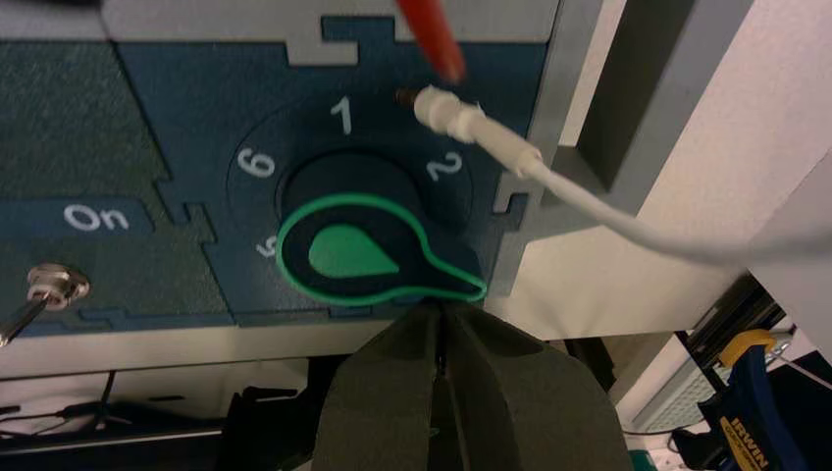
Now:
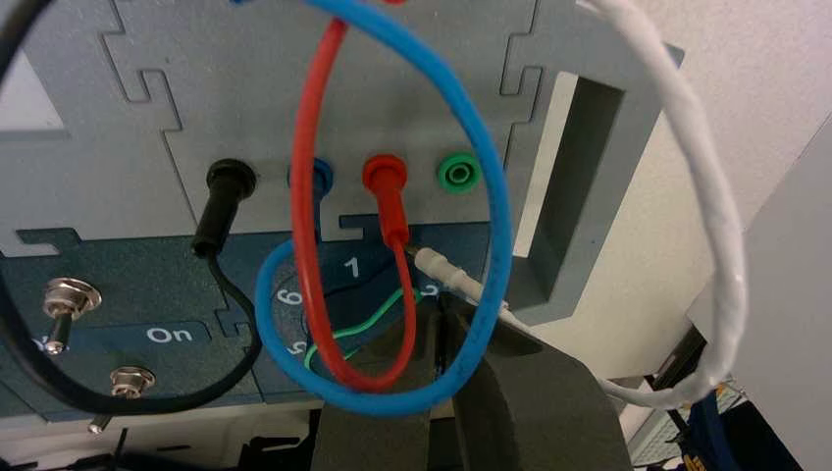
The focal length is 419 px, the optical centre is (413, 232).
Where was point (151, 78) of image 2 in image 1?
out of view
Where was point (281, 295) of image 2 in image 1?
[243, 159]
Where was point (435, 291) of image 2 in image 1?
[455, 164]
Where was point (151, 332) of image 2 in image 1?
[70, 212]
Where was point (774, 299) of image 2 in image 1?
out of view
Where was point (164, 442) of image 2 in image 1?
[156, 391]
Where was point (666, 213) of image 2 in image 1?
[737, 122]
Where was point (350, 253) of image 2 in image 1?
[341, 91]
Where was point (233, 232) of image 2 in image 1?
[159, 38]
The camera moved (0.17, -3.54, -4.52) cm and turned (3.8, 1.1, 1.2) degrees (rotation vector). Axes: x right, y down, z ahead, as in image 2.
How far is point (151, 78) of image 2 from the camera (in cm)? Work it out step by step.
Match in image 1: out of view, so can't triangulate
Estimated depth ~ 10.5 cm
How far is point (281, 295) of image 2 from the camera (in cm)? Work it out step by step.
Match in image 1: (243, 159)
Lens distortion: small
Without the rotation = (243, 159) rotated by (-3.8, -1.1, -1.2) degrees = (234, 191)
Disparity in y = 191 - 295 = -104 px
Pixels from centre = 191 - 232 = -41 px
Depth = (focal length * move down - pixels from centre * move ahead) / disparity = (419 * (-3.54) - (-41) * (-4.52)) / (-104) = (-1483.26 - 185.32) / (-104) = -1668.58 / (-104) = 16.0 cm
